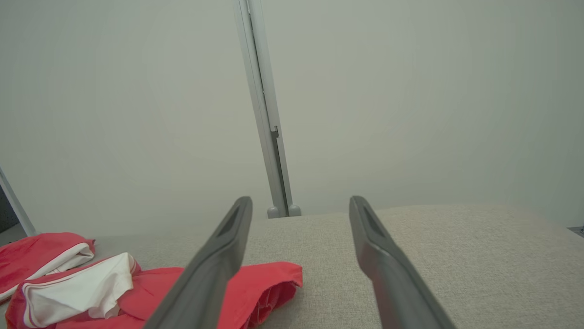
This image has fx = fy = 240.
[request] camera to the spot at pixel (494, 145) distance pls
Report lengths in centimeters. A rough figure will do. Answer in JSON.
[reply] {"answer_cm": 65}
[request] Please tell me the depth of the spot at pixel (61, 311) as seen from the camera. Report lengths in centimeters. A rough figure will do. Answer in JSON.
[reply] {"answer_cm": 22}
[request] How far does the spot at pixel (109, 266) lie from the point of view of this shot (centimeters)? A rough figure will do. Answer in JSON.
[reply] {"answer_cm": 25}
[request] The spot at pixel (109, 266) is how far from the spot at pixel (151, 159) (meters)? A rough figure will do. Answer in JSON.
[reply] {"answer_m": 0.58}
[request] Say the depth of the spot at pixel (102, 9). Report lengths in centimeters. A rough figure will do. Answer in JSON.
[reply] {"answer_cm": 65}
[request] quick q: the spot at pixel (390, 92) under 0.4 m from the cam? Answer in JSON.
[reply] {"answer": false}
